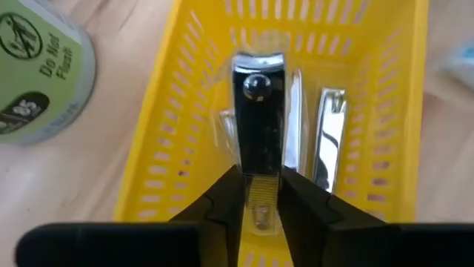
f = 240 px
lateral/vertical alignment correction for the white-lidded green canister
No need to be exact. Say it as you would aloud.
Answer:
one hundred twenty-three millimetres to the left, fifty-four millimetres up
What's the approach distance from the fingertips to the white-lidded green canister? No need to be exact. Say it as you would aloud.
Answer:
fifty-one millimetres
